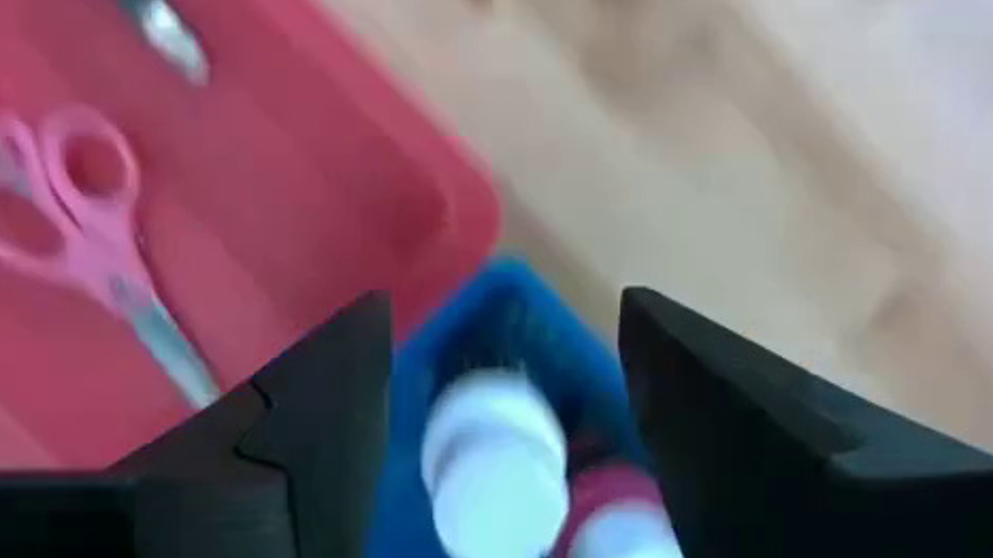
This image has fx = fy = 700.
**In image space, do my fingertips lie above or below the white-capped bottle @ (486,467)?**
above

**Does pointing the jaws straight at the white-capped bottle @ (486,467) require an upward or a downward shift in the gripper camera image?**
down

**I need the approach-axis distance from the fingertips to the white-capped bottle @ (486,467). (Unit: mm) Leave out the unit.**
12

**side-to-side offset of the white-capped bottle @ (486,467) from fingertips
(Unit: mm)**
left: 4

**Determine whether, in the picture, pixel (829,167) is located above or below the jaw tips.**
above

